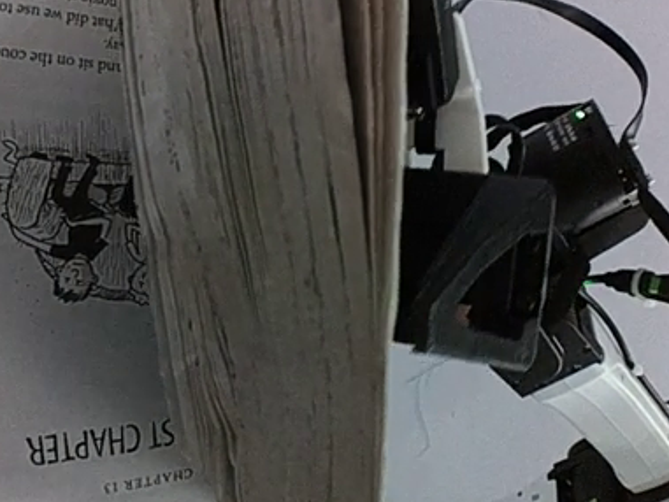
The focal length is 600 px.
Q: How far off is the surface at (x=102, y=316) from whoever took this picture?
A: Approx. 12.4 cm
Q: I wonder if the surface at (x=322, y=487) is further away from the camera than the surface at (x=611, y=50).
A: No
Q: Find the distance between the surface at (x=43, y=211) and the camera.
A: Approx. 11.3 cm
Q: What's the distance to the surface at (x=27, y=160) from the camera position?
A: Approx. 11.0 cm
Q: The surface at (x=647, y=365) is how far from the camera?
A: Approx. 66.1 cm
